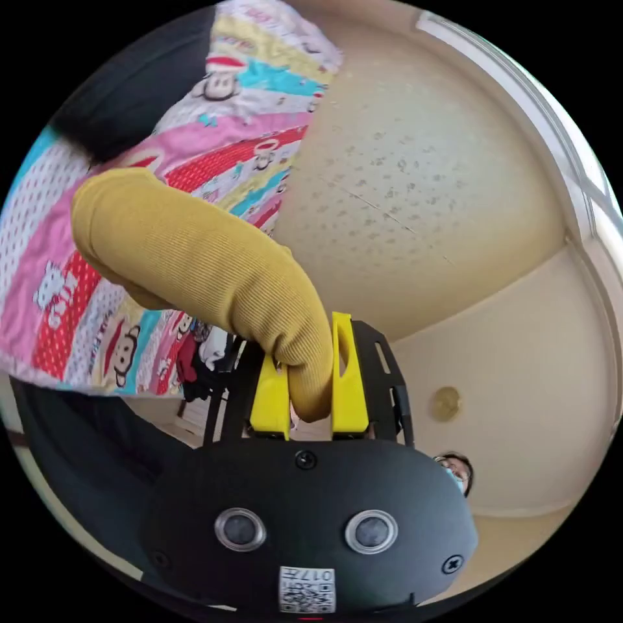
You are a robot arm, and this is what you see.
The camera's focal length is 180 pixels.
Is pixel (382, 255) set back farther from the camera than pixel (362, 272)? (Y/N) N
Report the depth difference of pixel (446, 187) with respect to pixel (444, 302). -1.21 m
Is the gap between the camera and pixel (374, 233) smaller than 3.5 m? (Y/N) Y
